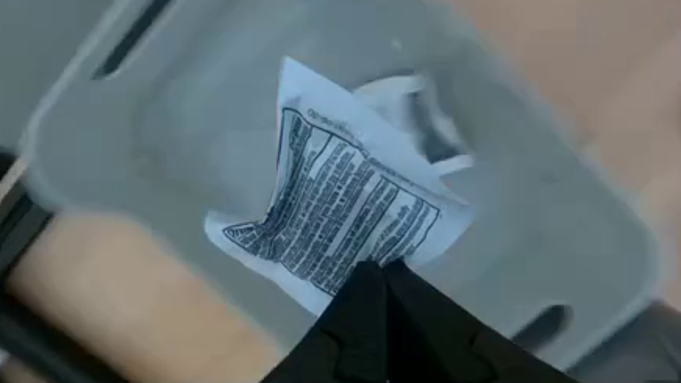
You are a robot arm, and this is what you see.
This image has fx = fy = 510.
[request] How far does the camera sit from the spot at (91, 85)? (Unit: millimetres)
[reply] 176 mm.
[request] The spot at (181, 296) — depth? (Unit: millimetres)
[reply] About 270 mm.
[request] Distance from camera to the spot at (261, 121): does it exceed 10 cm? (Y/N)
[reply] Y
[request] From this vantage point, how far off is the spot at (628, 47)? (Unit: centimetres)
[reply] 22.8 cm from the camera.
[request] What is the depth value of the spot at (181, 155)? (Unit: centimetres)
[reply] Estimated at 24.5 cm.
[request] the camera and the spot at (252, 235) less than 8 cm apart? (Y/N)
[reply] N
